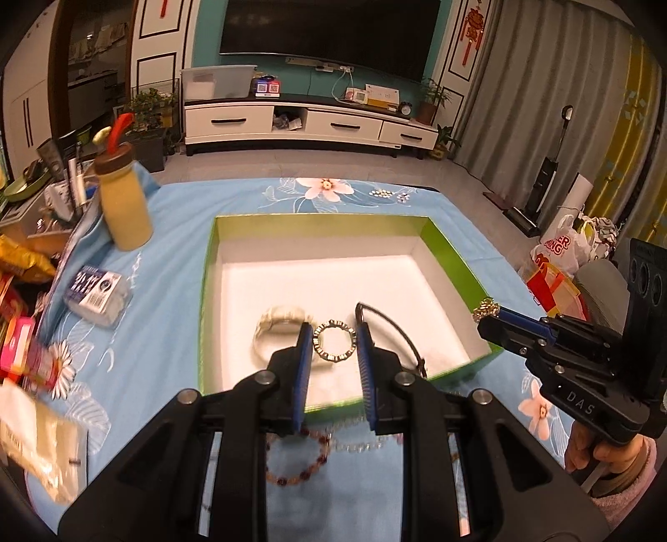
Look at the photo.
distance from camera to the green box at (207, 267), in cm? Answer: 20.6
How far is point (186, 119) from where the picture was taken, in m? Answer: 1.261
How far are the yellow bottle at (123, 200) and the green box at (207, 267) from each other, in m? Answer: 0.188
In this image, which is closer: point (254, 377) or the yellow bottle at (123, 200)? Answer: point (254, 377)
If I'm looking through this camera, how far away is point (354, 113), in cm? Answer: 163.8
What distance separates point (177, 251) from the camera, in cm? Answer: 29.9
